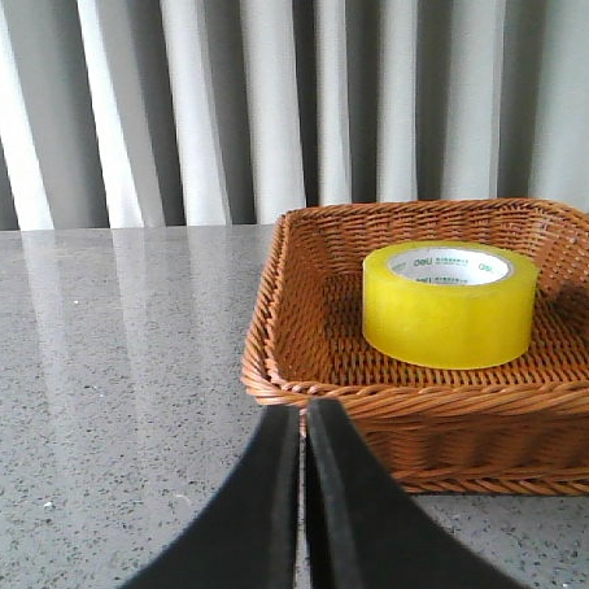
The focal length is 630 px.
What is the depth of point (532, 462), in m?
0.294
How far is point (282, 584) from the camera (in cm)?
6.8
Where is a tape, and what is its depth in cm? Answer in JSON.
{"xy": [450, 304], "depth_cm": 37.5}
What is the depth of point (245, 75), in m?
0.735
